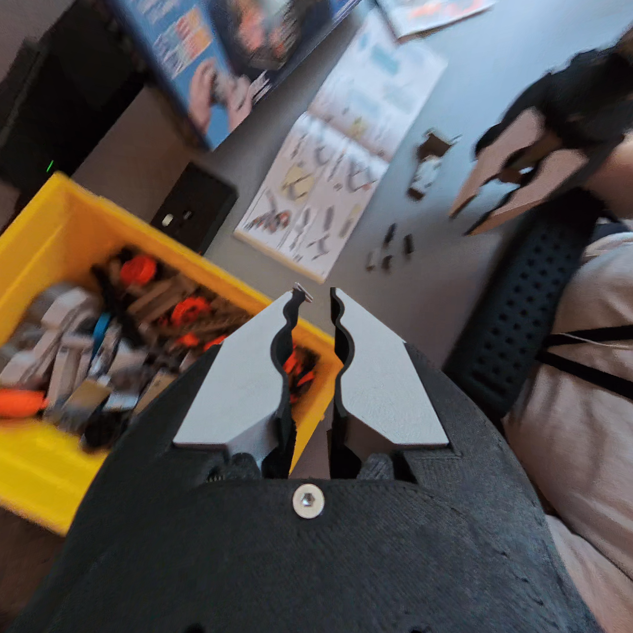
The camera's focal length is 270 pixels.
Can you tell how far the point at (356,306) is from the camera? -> 0.117 meters
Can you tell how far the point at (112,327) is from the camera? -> 0.249 meters
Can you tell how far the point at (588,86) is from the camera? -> 0.217 meters
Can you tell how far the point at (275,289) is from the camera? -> 0.325 meters
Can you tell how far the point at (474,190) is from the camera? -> 0.243 meters
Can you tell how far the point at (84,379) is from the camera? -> 0.245 meters
